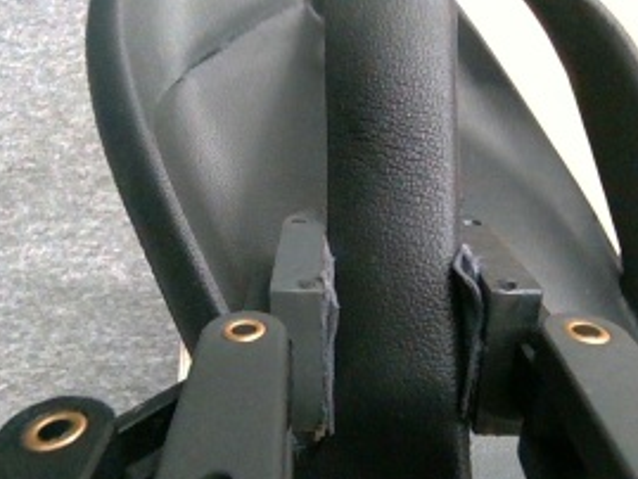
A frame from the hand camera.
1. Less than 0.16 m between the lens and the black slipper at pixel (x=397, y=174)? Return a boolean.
True
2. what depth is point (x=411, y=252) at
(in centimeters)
The camera is 8.5 cm from point (x=411, y=252).
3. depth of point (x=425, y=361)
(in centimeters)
It's roughly 8.2 cm from the lens.
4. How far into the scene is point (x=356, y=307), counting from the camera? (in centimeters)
The depth is 8.5 cm.
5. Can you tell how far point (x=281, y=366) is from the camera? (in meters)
It's 0.064 m away.
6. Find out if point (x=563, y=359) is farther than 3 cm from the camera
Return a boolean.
True
